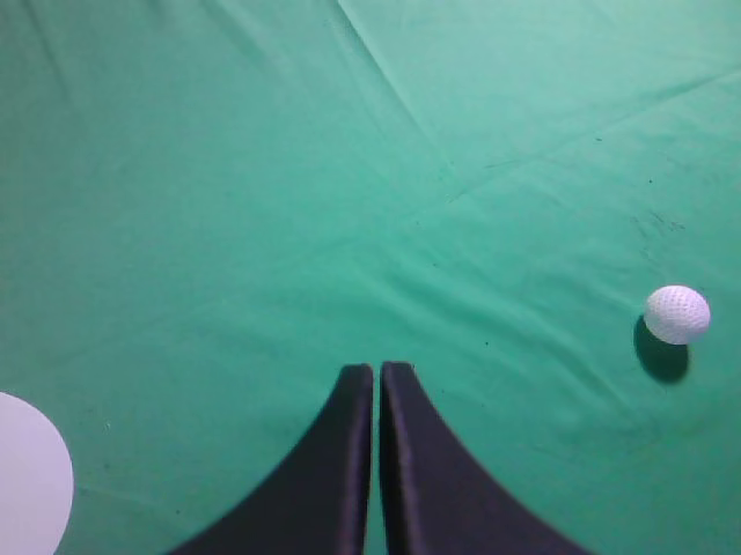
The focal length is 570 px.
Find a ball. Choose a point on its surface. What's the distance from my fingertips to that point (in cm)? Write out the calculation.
Where the fingertips would meet: at (381, 408), depth ~ 12.0 cm
Ball: at (677, 312), depth ~ 37.5 cm
Ahead = object depth - fingertip depth = 37.5 - 12.0 = 25.5 cm
Right of the fingertips ~ 19.8 cm
Down from the fingertips ~ 0.4 cm
Distance = sqrt(ahead**2 + right**2 + down**2) = sqrt(25.5**2 + 19.8**2 + 0.4**2) = 32.3 cm
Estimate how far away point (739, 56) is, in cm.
54.4
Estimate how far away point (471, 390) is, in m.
0.363
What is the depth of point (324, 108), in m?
0.431
